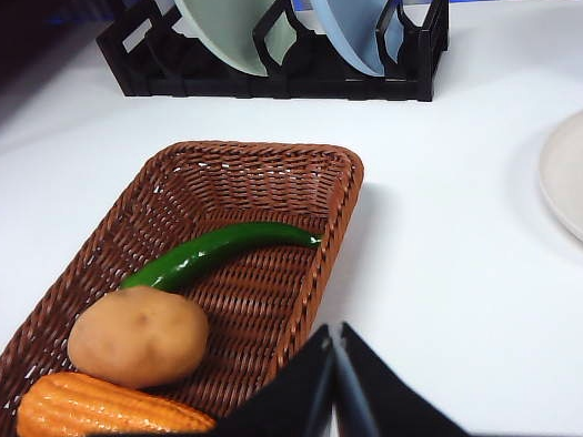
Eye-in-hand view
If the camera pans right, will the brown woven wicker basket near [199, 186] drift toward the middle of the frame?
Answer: no
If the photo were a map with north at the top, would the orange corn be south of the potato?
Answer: yes
